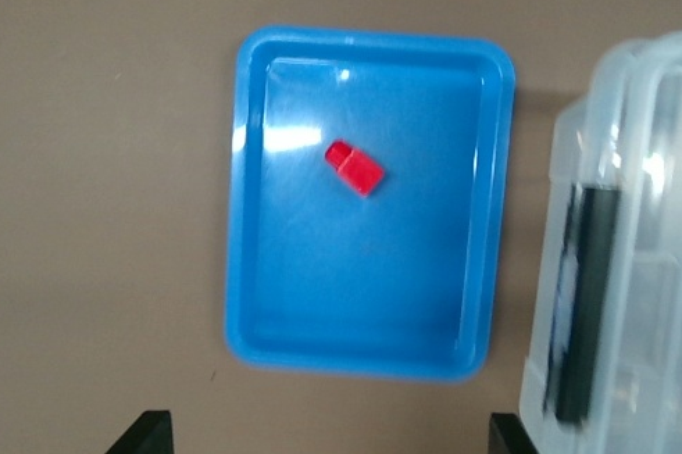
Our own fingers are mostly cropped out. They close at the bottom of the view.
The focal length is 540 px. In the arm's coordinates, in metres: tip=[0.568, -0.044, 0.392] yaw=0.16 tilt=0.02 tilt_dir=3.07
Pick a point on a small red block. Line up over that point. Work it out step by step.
Small red block: pixel (361, 172)
Where the gripper would land: (360, 268)
Error right in the image: about 0.004 m
Error up in the image: about 0.098 m
Image right, in the arm's axes = (cos(yaw), sin(yaw)) = (cos(0.16), sin(0.16)) = (0.987, 0.159)
Image up, in the arm's axes = (-sin(yaw), cos(yaw)) = (-0.159, 0.987)
Move = error right * image right + error up * image up = 0.004 * (0.987, 0.159) + 0.098 * (-0.159, 0.987) = (-0.012, 0.097) m
Target = tip + move = (0.568, -0.044) + (-0.012, 0.097) = (0.556, 0.053) m
Length of the move = sqrt((-0.012)^2 + 0.097^2) = 0.098 m
Lined up before moving (within 0.02 m)? 0.098 >= 0.02, so no
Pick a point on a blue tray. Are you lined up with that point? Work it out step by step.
Blue tray: pixel (349, 282)
Where the gripper would land: (360, 268)
Error right in the image: about -0.011 m
Error up in the image: about -0.014 m
Image right, in the arm's axes = (cos(yaw), sin(yaw)) = (cos(0.16), sin(0.16)) = (0.987, 0.159)
Image up, in the arm's axes = (-sin(yaw), cos(yaw)) = (-0.159, 0.987)
Move = error right * image right + error up * image up = -0.011 * (0.987, 0.159) + (-0.014) * (-0.159, 0.987) = (-0.009, -0.016) m
Target = tip + move = (0.568, -0.044) + (-0.009, -0.016) = (0.559, -0.060) m
Length of the move = sqrt((-0.009)^2 + (-0.016)^2) = 0.018 m
Lined up (within 0.02 m)? 0.018 < 0.02, so yes
